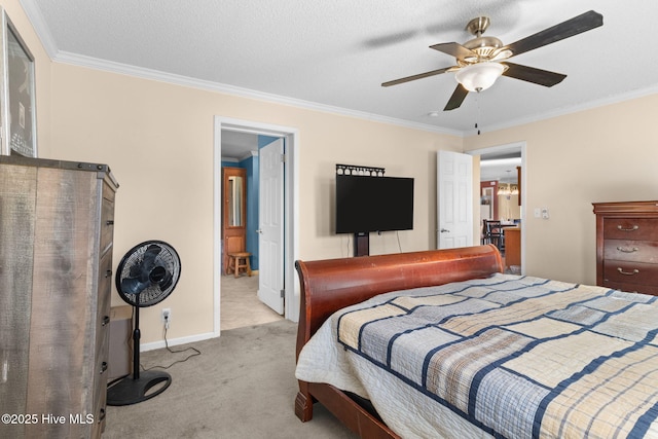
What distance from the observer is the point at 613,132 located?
11.3ft

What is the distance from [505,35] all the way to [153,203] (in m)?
3.00

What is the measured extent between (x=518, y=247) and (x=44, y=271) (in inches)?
271

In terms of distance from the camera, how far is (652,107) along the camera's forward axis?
3209 mm

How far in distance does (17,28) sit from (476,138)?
4907 millimetres

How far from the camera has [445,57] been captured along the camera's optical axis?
254 cm

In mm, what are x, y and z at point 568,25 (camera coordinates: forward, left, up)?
(1551, -1115, 906)

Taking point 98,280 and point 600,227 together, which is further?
point 600,227

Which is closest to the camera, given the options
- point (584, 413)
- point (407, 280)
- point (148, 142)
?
point (584, 413)

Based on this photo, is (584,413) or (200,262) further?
(200,262)

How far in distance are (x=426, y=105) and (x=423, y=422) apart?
332 cm

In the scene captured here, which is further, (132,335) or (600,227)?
(600,227)

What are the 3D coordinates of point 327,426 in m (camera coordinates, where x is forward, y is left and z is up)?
(1.81, 0.01, -1.12)

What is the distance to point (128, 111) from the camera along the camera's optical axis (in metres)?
2.80

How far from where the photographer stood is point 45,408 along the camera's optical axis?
104 centimetres

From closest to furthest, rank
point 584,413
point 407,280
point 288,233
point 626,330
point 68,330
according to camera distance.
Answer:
point 584,413, point 68,330, point 626,330, point 407,280, point 288,233

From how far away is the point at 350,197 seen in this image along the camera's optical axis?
3.65 m

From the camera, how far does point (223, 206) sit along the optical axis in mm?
6426

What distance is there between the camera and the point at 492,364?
109cm

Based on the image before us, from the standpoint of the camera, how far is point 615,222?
115 inches

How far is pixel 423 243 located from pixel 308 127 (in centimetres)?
223

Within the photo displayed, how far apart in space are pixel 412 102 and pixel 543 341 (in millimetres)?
2950

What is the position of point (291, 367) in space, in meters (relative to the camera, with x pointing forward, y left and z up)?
(2.53, 0.29, -1.13)
